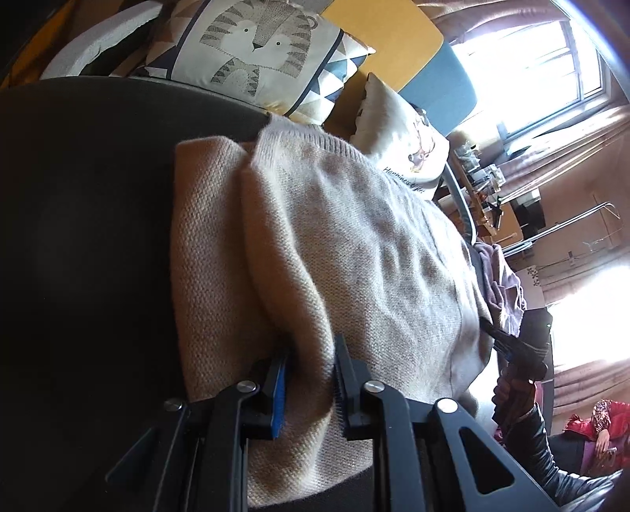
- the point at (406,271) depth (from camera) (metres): 0.173
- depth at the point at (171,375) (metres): 0.094
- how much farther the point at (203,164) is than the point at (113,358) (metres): 0.027
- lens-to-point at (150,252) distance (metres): 0.106
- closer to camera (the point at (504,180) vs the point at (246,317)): point at (246,317)
